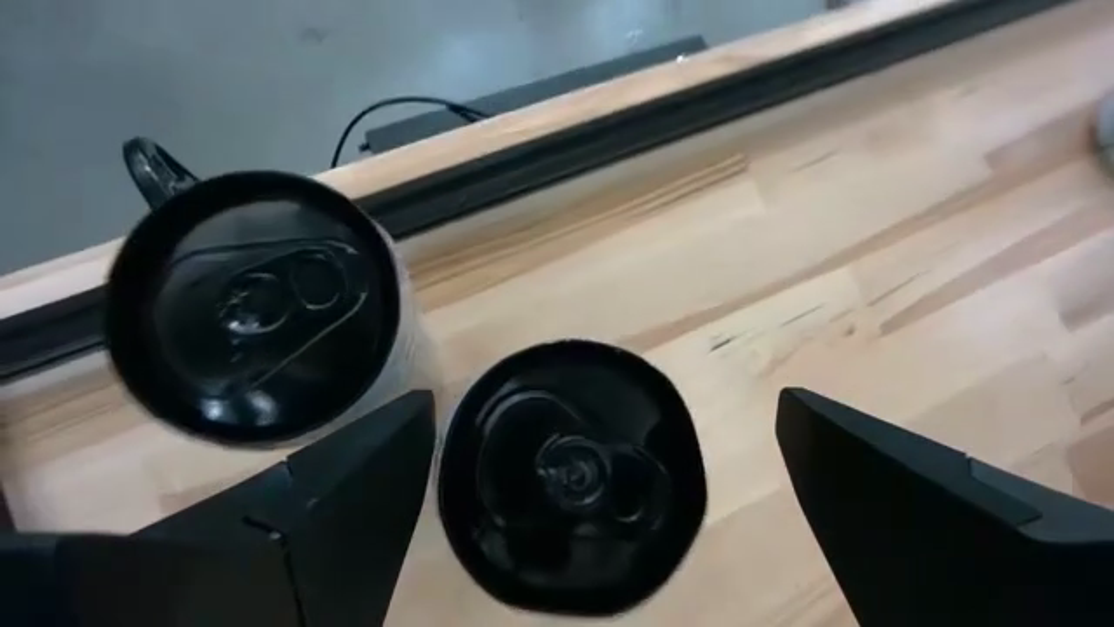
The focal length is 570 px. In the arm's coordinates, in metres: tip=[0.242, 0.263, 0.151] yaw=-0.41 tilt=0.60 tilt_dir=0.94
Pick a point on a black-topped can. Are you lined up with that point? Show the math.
Black-topped can: pixel (570, 467)
Where the gripper would land if it went straight down: (608, 418)
Offset right in the image ≈ -0.008 m
Offset up in the image ≈ -0.010 m
Image right, in the arm's axes = (cos(yaw), sin(yaw)) = (cos(-0.41), sin(-0.41)) = (0.917, -0.399)
Image up, in the arm's axes = (-sin(yaw), cos(yaw)) = (0.399, 0.917)
Move = offset right × image right + offset up × image up = -0.008 × (0.917, -0.399) + (-0.010) × (0.399, 0.917) = (-0.011, -0.006) m
New position = tip + move = (0.242, 0.263) + (-0.011, -0.006) = (0.231, 0.257) m
Length of the move = √((-0.011)² + (-0.006)²) = 0.013 m
Lined up (within 0.02 m)? 0.013 < 0.02, so yes
